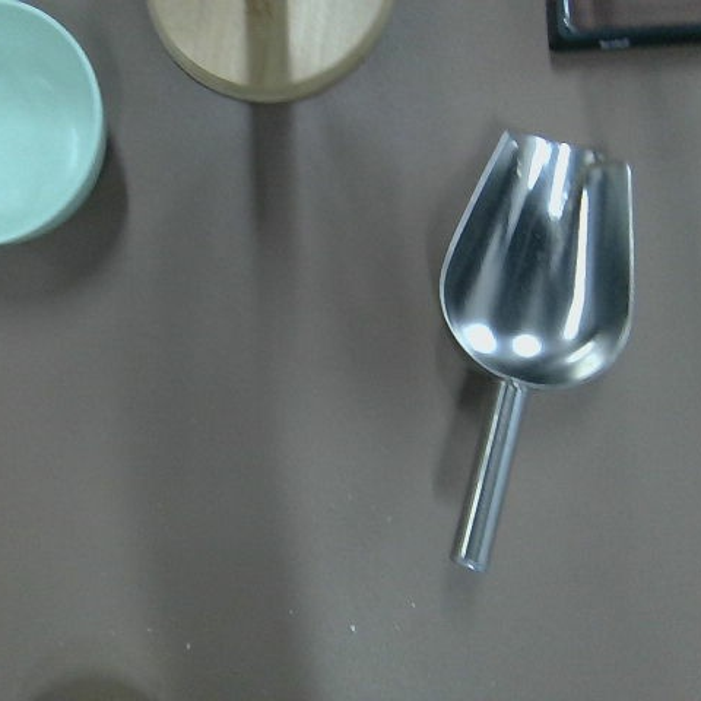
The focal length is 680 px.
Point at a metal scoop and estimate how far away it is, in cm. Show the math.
Location: (538, 269)
Edges: (466, 351), (619, 351)
Apparent size = 619 - 466 = 153 px
Actual size: about 7.5 cm
Distance = focal length * actual size / apparent size = 680 * 7.5 / 153 = 33.3 cm
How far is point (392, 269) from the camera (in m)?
0.394
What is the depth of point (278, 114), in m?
0.404
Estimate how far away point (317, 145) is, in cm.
40.1
